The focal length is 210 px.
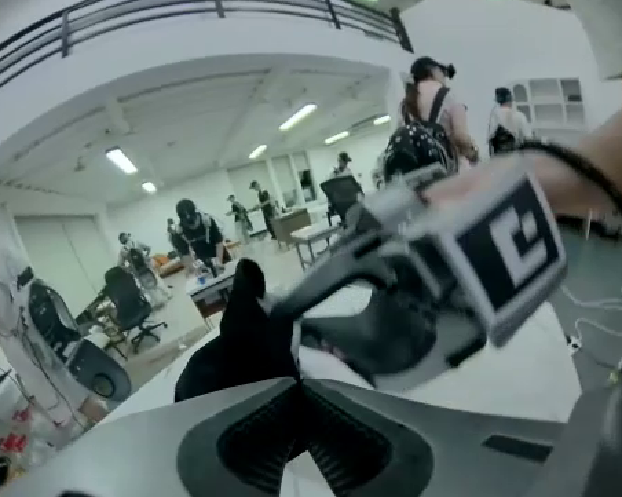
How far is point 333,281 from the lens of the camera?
142 millimetres

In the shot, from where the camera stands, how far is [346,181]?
185.0 cm

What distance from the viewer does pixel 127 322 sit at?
6.845ft

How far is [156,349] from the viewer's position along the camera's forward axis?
204.9cm

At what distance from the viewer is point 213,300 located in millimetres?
1914

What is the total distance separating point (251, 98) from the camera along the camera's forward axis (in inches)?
114.35

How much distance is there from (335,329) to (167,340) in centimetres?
300.7

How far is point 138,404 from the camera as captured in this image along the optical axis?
26.7 cm

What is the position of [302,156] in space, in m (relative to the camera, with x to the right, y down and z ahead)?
(-0.226, -2.564, 5.613)

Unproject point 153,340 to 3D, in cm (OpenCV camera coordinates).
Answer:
(-220.3, 124.4, 226.3)

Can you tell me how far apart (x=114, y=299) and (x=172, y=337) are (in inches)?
42.98

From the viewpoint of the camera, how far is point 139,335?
230.4 cm

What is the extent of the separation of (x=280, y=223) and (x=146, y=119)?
298.7 centimetres

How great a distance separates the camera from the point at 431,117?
0.885 m

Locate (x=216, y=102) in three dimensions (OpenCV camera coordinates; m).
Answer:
(-1.341, -2.206, 2.633)
